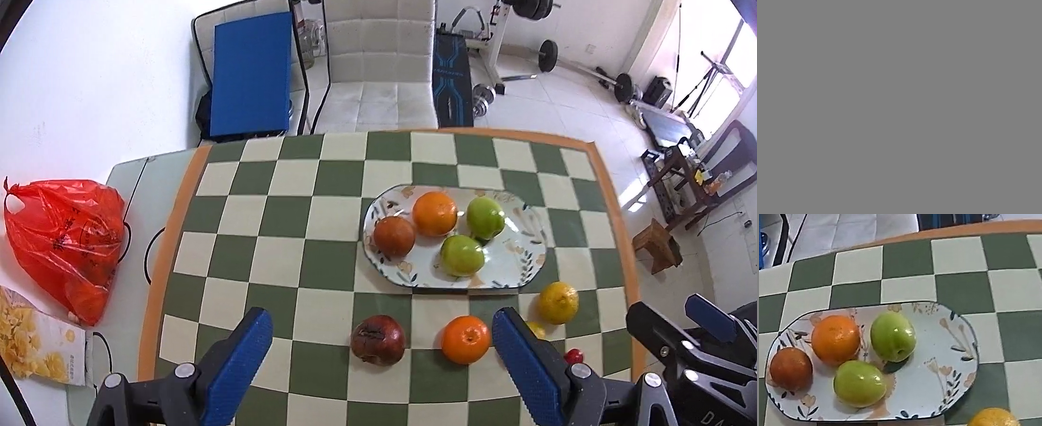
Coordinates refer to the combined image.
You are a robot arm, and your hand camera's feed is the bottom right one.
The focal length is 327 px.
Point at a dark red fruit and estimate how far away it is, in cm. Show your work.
Location: (791, 368)
Opposite edges: (783, 389), (801, 350)
Apparent size = sqrt((801 - 783)^2 + (389 - 350)^2) = 43 px
Real size ≈ 5.3 cm
Depth = focal length * real size / apparent size = 327 * 5.3 / 43 = 40.3 cm
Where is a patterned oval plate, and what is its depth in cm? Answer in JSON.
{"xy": [947, 363], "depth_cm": 40.1}
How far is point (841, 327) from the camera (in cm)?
39.5
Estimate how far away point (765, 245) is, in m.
1.013
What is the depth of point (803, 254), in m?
0.970
